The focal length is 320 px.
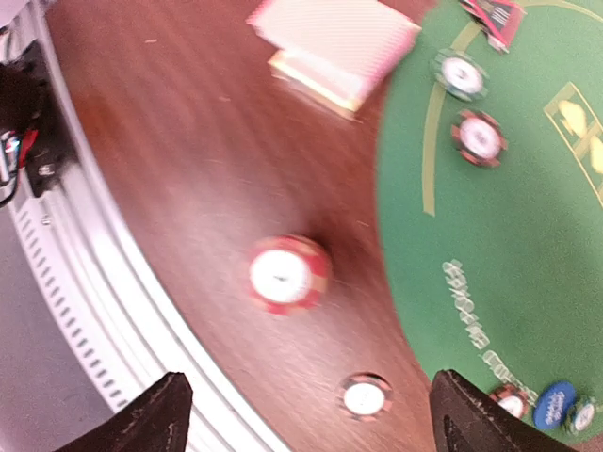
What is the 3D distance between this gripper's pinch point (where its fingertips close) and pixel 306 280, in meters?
0.070

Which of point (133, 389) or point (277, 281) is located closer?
point (277, 281)

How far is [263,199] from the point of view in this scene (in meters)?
0.222

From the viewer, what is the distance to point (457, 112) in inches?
8.23

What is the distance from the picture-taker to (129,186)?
0.231 meters

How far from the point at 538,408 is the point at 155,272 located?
0.340m

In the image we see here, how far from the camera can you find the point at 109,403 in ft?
0.738

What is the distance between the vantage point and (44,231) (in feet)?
0.770

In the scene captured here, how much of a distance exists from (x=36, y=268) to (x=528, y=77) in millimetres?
483

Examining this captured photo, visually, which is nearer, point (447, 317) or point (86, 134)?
point (447, 317)

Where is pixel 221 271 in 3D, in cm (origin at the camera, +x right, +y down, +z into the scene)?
(-6.0, 3.4, 22.3)

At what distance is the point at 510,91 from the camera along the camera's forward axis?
205mm

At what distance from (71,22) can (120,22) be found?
0.088 m

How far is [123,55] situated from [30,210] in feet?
0.586

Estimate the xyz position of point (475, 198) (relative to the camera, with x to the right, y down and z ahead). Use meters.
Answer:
(0.121, -0.018, 0.207)

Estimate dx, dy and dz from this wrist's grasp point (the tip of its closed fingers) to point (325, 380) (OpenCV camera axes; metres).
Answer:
(0.012, 0.060, 0.122)

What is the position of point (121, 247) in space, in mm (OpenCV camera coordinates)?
(-150, 19, 229)

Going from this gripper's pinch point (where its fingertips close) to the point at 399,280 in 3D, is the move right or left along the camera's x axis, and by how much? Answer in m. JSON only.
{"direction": "right", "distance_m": 0.062}

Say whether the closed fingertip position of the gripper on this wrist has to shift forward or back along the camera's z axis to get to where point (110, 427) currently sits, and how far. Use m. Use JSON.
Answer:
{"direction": "back", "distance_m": 0.035}

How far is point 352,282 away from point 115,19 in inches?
13.31

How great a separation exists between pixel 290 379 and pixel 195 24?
0.303 meters

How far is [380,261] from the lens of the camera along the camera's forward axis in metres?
0.214

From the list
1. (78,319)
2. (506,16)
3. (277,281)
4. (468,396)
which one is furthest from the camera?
(78,319)

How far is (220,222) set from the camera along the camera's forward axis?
0.734 ft

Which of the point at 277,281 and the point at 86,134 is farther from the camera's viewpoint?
the point at 86,134

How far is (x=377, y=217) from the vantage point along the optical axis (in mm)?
213

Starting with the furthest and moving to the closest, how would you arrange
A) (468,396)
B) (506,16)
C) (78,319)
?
1. (78,319)
2. (506,16)
3. (468,396)
